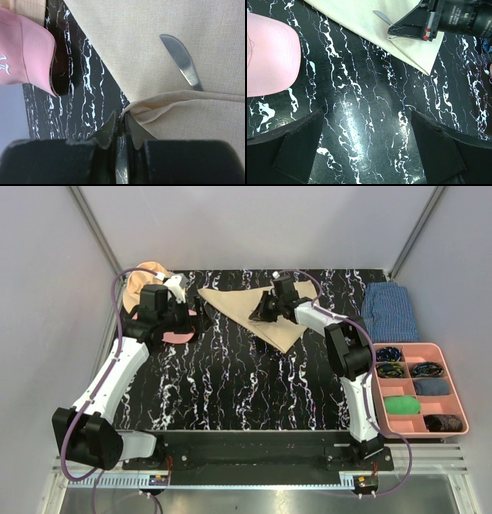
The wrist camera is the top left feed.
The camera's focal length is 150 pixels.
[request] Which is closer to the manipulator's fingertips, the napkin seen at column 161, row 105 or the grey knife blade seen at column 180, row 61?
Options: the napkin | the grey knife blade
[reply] the napkin
